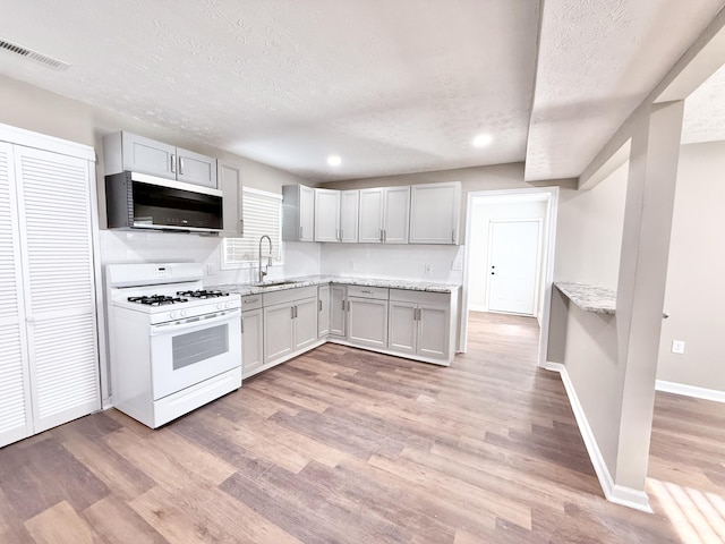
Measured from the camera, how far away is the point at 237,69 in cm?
181

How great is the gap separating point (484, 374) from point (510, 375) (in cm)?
28

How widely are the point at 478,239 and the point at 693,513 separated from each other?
5.61 meters

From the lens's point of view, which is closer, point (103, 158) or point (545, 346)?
point (103, 158)

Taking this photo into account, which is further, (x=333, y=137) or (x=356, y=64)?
(x=333, y=137)

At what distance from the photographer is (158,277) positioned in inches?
108

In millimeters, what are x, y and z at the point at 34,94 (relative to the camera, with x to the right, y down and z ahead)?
(-2249, -1216, 2084)

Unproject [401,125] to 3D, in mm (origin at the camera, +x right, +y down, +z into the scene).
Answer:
(330, -1240, 2568)

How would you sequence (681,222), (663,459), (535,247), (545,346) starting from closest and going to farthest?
(663,459)
(681,222)
(545,346)
(535,247)

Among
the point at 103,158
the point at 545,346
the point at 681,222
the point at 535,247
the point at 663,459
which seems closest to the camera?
the point at 663,459

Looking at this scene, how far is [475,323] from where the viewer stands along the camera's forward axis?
18.8ft

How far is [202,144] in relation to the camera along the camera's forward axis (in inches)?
125

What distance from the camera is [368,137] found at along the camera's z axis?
2.86 m

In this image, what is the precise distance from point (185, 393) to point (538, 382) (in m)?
3.36

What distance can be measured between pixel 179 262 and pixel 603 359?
3.59m

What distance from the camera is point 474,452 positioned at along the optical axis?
2074 millimetres

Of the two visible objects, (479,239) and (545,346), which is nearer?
(545,346)

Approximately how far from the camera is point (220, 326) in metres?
2.66

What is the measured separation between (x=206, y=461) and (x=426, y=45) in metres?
2.74

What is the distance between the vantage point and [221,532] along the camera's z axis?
1.47 meters

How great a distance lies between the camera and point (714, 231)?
9.05ft

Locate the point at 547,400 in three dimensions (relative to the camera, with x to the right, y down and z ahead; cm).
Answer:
(172, 119, 282)

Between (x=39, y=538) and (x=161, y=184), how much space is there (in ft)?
7.32
